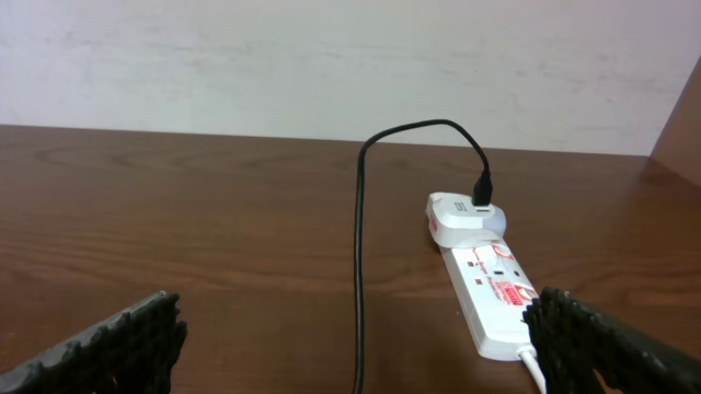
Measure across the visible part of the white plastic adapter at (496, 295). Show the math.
Real span ≈ 15.6 cm
Edge pixels: (456, 194), (521, 358)
Span in the image = √((521 − 456)² + (358 − 194)²) = 176 px
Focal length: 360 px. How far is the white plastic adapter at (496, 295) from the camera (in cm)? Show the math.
Distance from the camera = focal length × real span ÷ span in the image = 360 × 15.6 ÷ 176 = 31.9 cm
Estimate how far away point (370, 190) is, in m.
0.479
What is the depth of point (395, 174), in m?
0.522
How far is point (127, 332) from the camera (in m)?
0.075
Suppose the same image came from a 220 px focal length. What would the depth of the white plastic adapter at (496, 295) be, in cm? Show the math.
Distance from the camera = focal length × real span ÷ span in the image = 220 × 15.6 ÷ 176 = 19.5 cm
